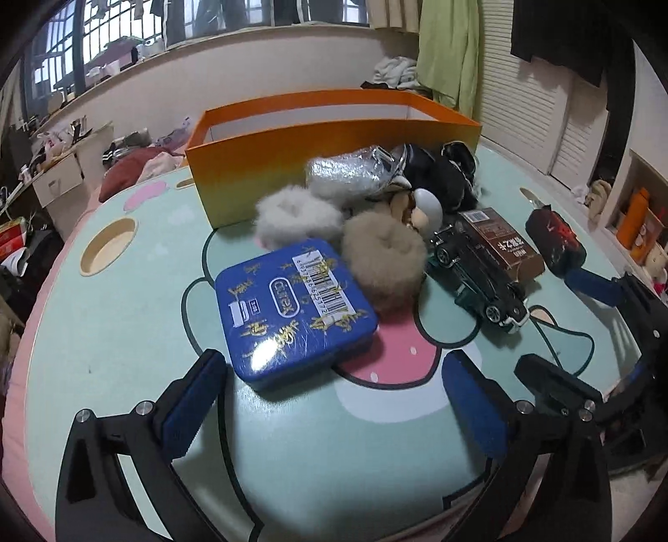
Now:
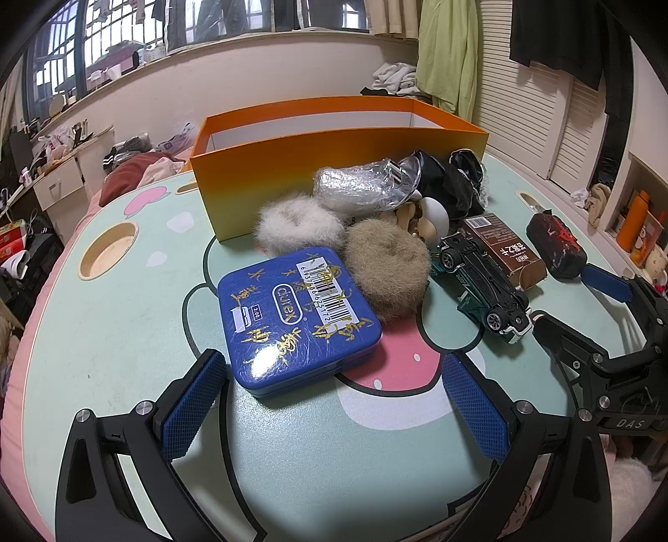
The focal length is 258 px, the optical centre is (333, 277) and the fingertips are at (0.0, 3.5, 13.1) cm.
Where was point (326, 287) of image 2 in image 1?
[322, 280]
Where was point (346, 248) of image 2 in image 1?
[342, 240]
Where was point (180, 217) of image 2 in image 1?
[180, 211]
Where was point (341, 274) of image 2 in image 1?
[337, 266]
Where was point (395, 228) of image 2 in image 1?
[391, 220]
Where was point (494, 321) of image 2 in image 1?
[494, 313]
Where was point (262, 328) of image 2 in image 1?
[260, 321]
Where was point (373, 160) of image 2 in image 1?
[361, 147]
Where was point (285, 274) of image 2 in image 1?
[281, 268]
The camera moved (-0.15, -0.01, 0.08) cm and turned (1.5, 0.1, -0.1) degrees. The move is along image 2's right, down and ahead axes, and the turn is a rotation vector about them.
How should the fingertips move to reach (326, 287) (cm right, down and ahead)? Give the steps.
Match in image 1: (322, 280)
Lens distortion: small
With the camera's turn undone = (322, 280) rotated by (-1.5, -0.1, 0.1) degrees = (322, 287)
Parallax in x = 322 - 326 = -4 px, too small to triangulate
Depth by eye ≈ 11.9 cm
Right of the camera = (x - centre x) · depth / focal length = (326 - 333) · 11.9 / 258 = -0.3 cm
Down from the camera = (y - centre y) · depth / focal length = (287 - 277) · 11.9 / 258 = 0.5 cm
Offset = (right, down, depth) - fingertips = (-0.3, 0.5, 11.9) - (0.0, 3.5, 13.1) = (-0.3, -3.0, -1.2) cm
Would the fingertips close on that exact spot? no
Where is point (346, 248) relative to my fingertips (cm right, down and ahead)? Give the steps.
Match in image 1: (342, 240)
Lens distortion: small
With the camera's turn undone = (342, 240) rotated by (-1.5, -0.1, 0.1) degrees = (342, 247)
Parallax in x = 342 - 346 = -4 px, too small to triangulate
Depth by eye ≈ 14.0 cm
Right of the camera = (x - centre x) · depth / focal length = (346 - 333) · 14.0 / 258 = 0.7 cm
Down from the camera = (y - centre y) · depth / focal length = (248 - 277) · 14.0 / 258 = -1.6 cm
Offset = (right, down, depth) - fingertips = (0.7, -1.6, 14.0) - (0.0, 3.5, 13.1) = (0.7, -5.1, 0.9) cm
Would the fingertips close on that exact spot? no
